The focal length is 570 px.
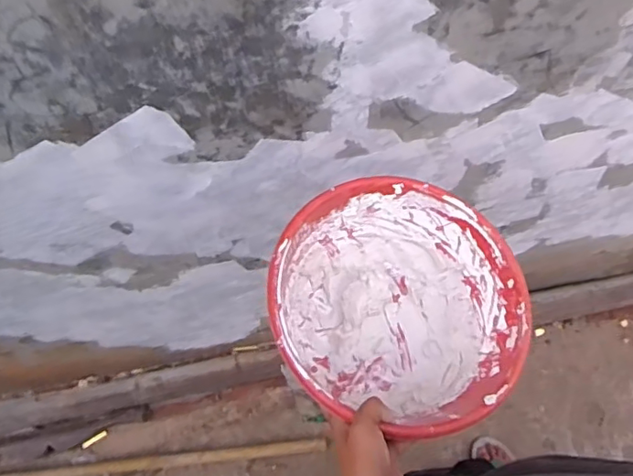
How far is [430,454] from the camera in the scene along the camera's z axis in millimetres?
1374

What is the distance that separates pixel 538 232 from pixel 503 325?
0.57 metres

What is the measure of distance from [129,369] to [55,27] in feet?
3.65

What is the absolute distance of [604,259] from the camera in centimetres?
133.5

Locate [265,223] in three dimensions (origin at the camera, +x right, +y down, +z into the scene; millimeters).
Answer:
(-74, -21, 824)

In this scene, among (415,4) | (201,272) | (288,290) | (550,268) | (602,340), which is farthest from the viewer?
(602,340)

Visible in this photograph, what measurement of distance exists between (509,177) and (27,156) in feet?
2.08

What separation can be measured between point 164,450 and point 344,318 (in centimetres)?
95.5

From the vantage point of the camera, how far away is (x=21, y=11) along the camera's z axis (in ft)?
1.36

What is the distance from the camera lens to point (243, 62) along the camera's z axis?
1.678 ft

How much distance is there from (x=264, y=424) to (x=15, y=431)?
610 mm

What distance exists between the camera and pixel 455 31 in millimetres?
530

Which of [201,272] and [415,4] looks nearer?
[415,4]

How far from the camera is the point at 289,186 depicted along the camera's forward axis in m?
0.74

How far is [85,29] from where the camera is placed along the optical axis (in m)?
0.44

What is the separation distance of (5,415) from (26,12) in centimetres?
125.7

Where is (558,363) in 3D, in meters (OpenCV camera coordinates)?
(0.635, 0.330, 1.490)

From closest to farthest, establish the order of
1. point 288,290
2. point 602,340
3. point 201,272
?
1. point 288,290
2. point 201,272
3. point 602,340

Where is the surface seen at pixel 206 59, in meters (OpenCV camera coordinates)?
(-0.097, -0.157, 0.501)

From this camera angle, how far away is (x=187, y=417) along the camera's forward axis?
1415 millimetres

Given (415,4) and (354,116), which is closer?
(415,4)

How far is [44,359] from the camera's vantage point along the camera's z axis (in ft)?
4.07
